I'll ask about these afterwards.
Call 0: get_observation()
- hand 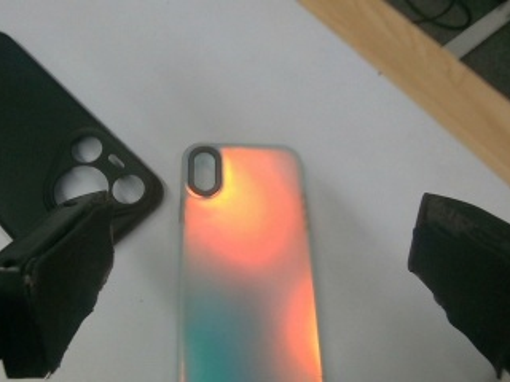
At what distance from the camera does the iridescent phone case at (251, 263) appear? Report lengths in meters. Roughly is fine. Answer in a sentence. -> The camera is 0.20 metres from the iridescent phone case at (251, 263).
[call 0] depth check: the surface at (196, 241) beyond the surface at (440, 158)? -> no
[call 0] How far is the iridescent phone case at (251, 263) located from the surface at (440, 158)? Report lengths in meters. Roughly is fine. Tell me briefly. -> Straight line: 0.16 metres.
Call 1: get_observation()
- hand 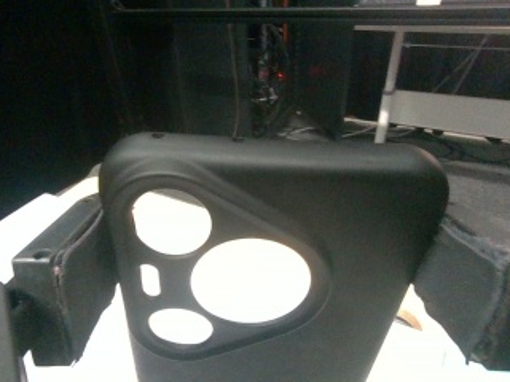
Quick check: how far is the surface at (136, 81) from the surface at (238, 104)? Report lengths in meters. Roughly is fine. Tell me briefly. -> Roughly 0.44 metres.
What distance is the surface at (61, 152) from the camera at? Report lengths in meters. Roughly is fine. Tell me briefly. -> About 1.31 metres from the camera.
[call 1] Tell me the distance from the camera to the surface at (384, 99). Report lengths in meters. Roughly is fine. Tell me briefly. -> That's 1.49 metres.
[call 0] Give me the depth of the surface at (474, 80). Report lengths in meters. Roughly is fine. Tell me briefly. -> Maybe 0.32 metres.
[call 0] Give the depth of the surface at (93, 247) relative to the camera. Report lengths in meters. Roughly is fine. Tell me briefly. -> 0.08 metres from the camera.
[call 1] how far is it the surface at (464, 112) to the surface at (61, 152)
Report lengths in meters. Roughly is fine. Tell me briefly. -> 1.60 metres
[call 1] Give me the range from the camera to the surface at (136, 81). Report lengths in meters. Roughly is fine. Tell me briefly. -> Approximately 1.41 metres.
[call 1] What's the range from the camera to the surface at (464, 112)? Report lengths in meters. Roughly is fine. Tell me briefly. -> It's 1.42 metres away.
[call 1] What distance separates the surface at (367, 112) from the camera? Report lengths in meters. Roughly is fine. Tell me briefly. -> Approximately 2.04 metres.
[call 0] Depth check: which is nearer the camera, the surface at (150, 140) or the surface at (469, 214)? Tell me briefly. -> The nearer one is the surface at (469, 214).
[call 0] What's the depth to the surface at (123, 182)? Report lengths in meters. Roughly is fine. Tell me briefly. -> About 0.19 metres.
